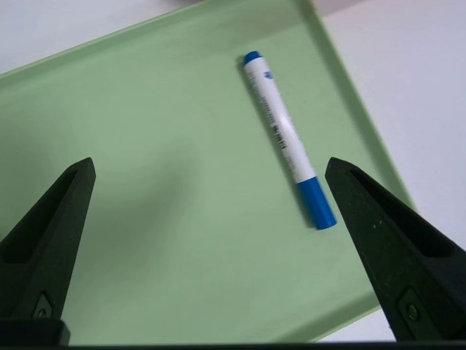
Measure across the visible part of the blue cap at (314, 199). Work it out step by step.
Real size ≈ 3.7 cm
Opposite edges: (306, 180), (327, 228)
Apparent size = √((327 - 306)² + (228 - 180)²) = 52 px
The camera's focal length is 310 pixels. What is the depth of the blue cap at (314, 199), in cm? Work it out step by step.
Depth = focal length × real size / apparent size = 310 × 3.7 / 52 = 22.1 cm
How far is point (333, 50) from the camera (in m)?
0.253
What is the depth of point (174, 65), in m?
0.254
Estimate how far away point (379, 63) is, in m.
0.265
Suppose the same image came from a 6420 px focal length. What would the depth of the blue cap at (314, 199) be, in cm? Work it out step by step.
Depth = focal length × real size / apparent size = 6420 × 3.7 / 52 = 456.8 cm
